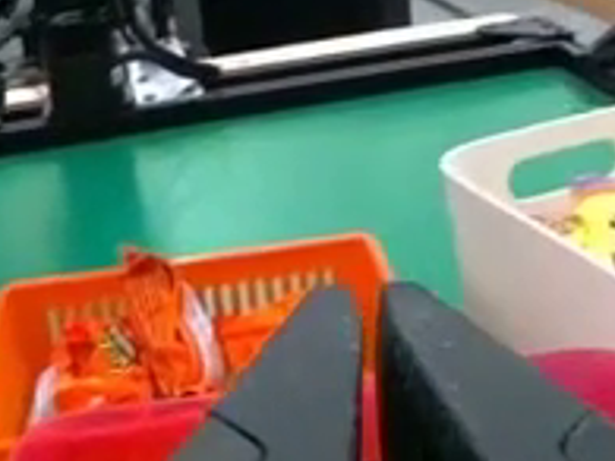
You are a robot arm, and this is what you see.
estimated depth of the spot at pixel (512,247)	37.6 centimeters
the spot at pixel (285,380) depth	8.2 centimeters
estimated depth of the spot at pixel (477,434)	7.4 centimeters
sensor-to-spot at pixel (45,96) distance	74.8 centimeters
